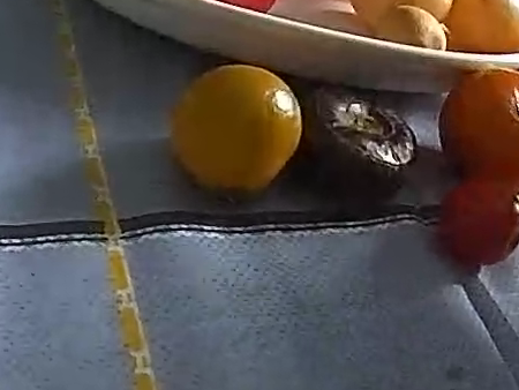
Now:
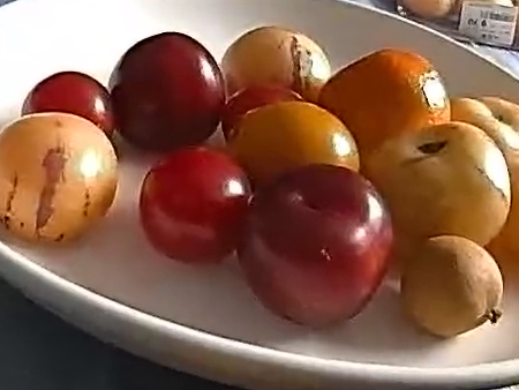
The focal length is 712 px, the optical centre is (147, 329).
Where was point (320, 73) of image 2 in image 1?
out of view
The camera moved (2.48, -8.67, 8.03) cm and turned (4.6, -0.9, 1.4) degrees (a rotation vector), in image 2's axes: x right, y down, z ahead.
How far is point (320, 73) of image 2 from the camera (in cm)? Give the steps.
Match in image 1: out of view, so can't triangulate
Depth ≈ 24.4 cm
